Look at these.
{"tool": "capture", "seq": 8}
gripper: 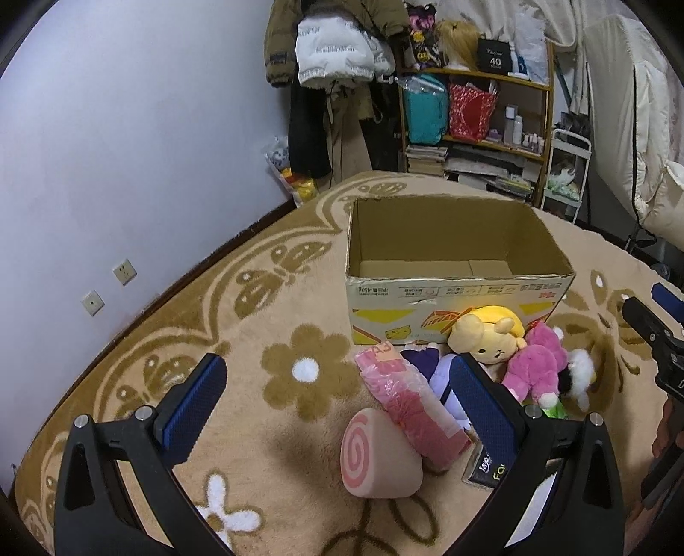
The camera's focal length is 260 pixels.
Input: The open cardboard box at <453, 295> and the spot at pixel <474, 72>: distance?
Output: The actual distance between the open cardboard box at <453, 295> and the spot at pixel <474, 72> is close to 1.097 meters.
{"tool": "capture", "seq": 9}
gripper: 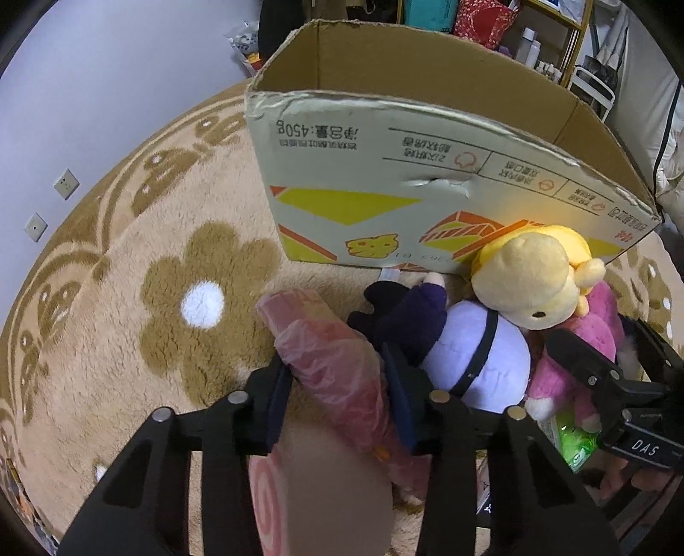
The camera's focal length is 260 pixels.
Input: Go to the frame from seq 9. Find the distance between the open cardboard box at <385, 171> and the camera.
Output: The distance from the camera to the open cardboard box at <385, 171> is 0.087 meters.
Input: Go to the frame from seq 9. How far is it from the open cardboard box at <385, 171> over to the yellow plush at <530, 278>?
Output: The open cardboard box at <385, 171> and the yellow plush at <530, 278> are 0.068 meters apart.
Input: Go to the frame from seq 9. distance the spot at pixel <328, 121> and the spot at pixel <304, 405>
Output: The straight-line distance between the spot at pixel <328, 121> and the spot at pixel <304, 405> is 0.132 meters.
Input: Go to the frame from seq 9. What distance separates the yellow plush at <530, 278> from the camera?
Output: Seen from the camera, the yellow plush at <530, 278> lies at a depth of 0.081 meters.
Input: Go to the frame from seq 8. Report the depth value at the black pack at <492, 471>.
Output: The black pack at <492, 471> lies at roughly 0.161 meters from the camera.
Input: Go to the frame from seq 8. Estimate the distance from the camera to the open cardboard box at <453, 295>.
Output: The distance between the lens and the open cardboard box at <453, 295> is 0.222 meters.
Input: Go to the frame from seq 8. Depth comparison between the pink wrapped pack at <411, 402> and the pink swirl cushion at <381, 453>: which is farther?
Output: From the camera's viewpoint, the farther of the pink wrapped pack at <411, 402> and the pink swirl cushion at <381, 453> is the pink wrapped pack.
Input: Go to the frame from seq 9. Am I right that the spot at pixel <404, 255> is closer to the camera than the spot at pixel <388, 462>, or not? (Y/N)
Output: N.
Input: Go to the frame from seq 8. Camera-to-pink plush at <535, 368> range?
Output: The picture puts the pink plush at <535, 368> at a depth of 0.189 meters.
